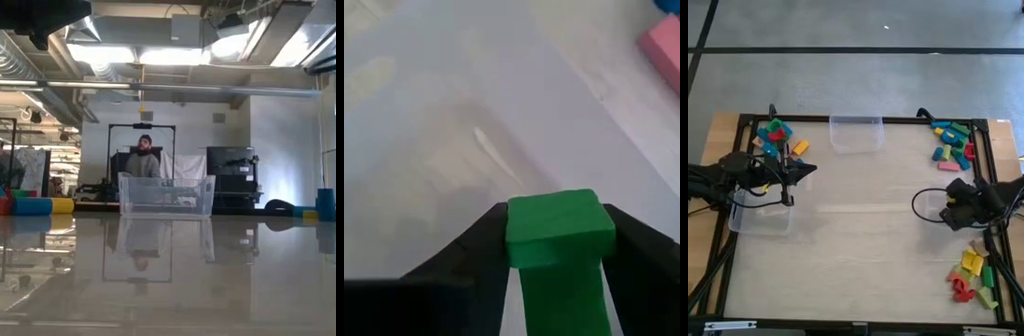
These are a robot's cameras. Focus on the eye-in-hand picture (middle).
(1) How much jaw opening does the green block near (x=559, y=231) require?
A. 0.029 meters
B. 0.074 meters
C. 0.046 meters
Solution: A
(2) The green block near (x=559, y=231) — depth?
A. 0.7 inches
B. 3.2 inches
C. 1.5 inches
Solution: B
